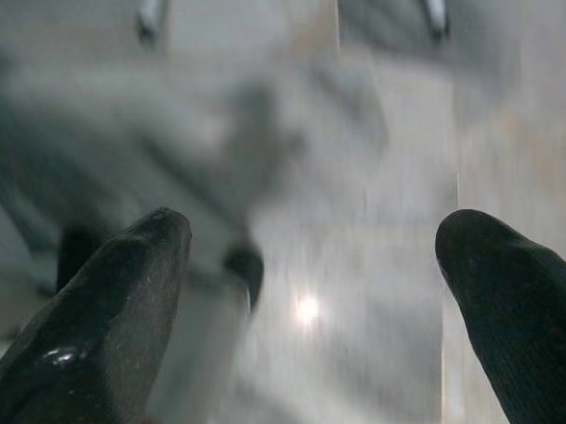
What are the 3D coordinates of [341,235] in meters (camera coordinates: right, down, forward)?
(0.095, 0.037, 0.633)

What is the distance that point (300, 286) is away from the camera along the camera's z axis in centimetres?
63.6

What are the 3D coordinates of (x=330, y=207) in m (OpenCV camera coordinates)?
(0.076, -0.008, 0.634)

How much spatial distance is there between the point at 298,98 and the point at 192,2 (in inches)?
9.55

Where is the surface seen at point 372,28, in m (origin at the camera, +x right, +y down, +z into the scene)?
(0.150, -0.307, 0.646)

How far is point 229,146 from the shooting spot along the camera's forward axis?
63.7 cm

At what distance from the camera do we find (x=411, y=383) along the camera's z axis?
633 millimetres

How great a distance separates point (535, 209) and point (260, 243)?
45.6 centimetres

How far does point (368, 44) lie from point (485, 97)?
0.215m

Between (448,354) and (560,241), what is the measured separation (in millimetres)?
262

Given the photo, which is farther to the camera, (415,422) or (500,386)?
(415,422)

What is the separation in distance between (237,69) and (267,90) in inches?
2.35

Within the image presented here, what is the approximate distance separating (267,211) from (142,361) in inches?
22.18

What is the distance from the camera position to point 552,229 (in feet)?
2.094

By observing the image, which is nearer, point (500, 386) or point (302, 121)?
point (500, 386)

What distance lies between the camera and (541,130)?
25.44 inches

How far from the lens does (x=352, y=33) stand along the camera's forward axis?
646 mm

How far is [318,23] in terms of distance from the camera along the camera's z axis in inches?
25.49

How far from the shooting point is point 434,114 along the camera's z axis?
0.642m

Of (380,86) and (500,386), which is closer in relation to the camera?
(500,386)

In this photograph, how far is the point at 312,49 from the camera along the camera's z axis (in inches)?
25.37
